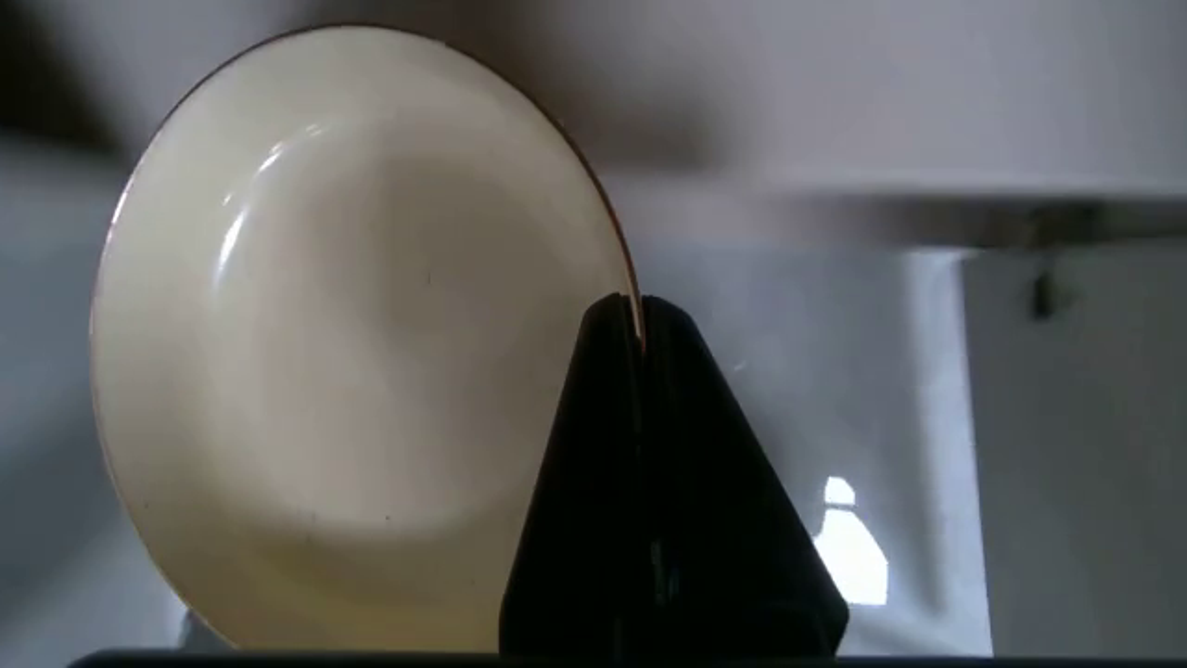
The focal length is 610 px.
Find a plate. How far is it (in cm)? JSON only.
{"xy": [364, 253], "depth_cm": 16.3}
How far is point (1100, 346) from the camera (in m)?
0.280
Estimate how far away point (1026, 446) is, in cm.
35.9
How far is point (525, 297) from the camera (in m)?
0.155
